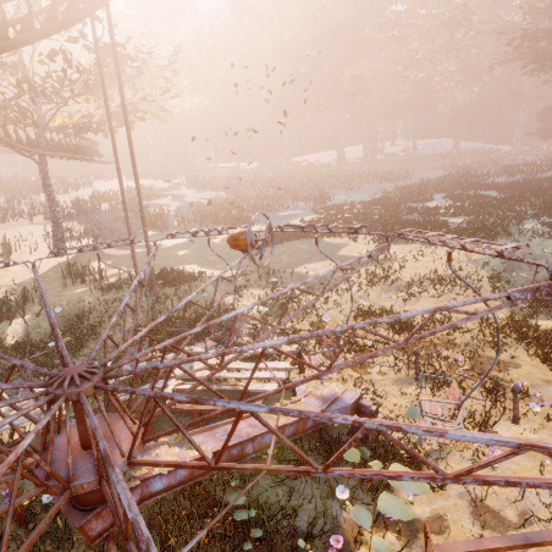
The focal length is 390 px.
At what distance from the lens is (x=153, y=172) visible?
171 ft

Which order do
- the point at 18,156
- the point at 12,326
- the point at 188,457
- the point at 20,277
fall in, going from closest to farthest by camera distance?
the point at 188,457 → the point at 12,326 → the point at 20,277 → the point at 18,156

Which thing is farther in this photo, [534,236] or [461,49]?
[461,49]

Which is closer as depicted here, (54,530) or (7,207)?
(54,530)

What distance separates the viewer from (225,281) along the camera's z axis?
665 inches

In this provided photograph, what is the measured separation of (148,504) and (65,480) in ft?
11.7

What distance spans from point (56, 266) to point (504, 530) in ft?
74.6

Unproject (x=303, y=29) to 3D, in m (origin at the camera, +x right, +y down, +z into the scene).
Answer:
(4.08, -37.53, 56.79)

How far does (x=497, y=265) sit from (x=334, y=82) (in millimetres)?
43318

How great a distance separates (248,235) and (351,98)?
56760mm

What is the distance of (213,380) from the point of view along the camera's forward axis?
10.1m

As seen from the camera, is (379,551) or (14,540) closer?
(379,551)

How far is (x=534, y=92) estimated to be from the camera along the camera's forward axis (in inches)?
2521

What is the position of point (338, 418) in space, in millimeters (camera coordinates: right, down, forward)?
(404, 945, 2829)

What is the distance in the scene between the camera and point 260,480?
7107 mm

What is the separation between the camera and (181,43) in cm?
5591

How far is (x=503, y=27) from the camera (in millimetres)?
55344

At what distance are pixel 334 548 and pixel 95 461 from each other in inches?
139

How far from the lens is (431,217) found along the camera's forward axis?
2510 centimetres

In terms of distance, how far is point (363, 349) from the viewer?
35.7 feet

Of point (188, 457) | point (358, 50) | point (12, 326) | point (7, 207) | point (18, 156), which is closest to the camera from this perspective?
point (188, 457)

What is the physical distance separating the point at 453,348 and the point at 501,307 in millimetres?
6897

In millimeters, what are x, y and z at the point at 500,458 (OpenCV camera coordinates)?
(1237, 1006, 2485)
